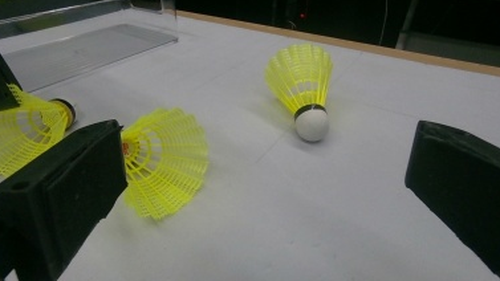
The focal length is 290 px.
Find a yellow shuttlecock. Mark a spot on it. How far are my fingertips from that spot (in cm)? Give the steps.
Where the fingertips would meet: pixel (263, 138), depth ≈ 11.2 cm
Yellow shuttlecock: pixel (299, 68), depth ≈ 24.9 cm
Forward = object depth - fingertip depth = 24.9 - 11.2 = 13.7 cm
Right of the fingertips ≈ 4.2 cm
Down from the fingertips ≈ -5.3 cm
Straight-line distance = sqrt(forward^2 + right^2 + down^2) = sqrt(13.7^2 + 4.2^2 + (-5.3)^2) = 15.3 cm
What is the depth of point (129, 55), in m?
0.39
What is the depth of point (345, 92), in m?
0.31
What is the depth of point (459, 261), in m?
0.15
